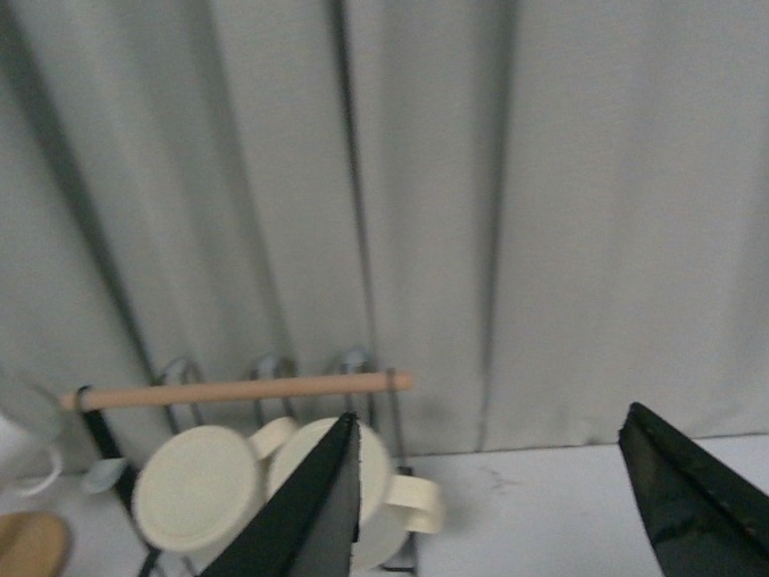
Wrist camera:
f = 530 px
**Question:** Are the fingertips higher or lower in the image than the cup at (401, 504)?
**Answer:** higher

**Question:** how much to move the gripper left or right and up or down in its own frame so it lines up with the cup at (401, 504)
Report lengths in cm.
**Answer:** 2.2cm to the left, then 19.0cm down

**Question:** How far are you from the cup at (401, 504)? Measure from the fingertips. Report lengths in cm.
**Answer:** 23.2cm

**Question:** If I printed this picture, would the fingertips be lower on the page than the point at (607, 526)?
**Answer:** no

